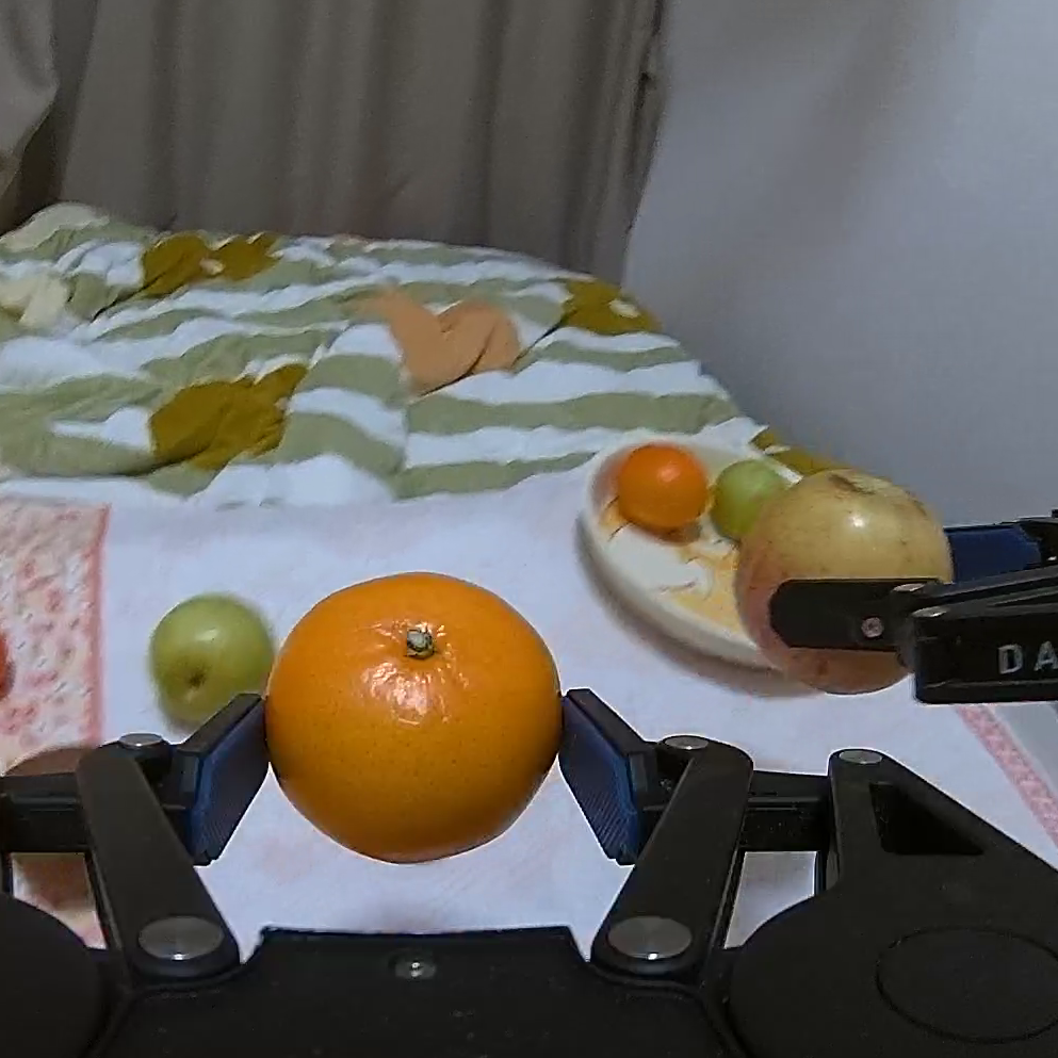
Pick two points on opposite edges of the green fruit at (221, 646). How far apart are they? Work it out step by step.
Actual size ≈ 5.0 cm
Edge pixels: (155, 681), (264, 624)
Size in pixels = √((264 - 155)² + (681 - 624)²) = 123 px
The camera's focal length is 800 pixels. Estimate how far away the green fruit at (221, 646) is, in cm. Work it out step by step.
Depth = focal length × actual size / size in pixels = 800 × 5.0 / 123 = 32.5 cm
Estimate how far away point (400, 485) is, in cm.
79.8
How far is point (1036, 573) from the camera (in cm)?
14.1
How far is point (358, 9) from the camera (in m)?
1.172
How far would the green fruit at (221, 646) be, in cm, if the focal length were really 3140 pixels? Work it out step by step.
Depth = focal length × actual size / size in pixels = 3140 × 5.0 / 123 = 127.6 cm
